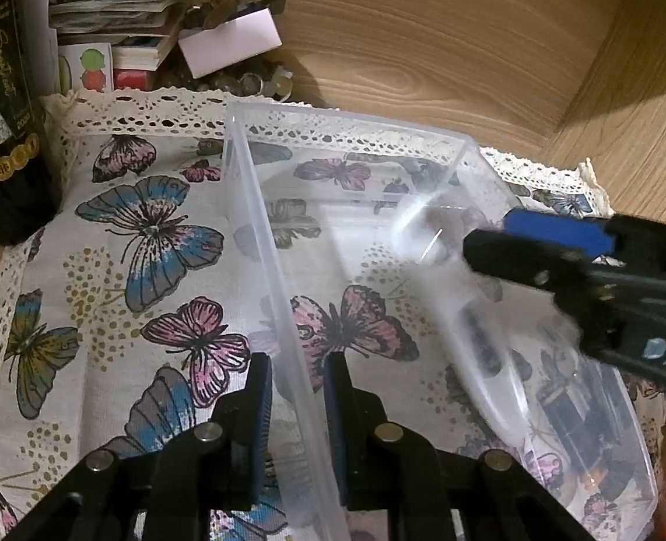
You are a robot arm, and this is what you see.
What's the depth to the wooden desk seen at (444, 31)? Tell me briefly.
Maybe 30.2 centimeters.
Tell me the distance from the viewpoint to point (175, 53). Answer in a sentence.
Its depth is about 20.7 centimeters.
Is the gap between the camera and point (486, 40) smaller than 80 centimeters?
Yes.
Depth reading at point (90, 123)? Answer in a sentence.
That's 18.5 centimeters.
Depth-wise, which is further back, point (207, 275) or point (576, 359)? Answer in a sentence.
Point (576, 359) is more distant.
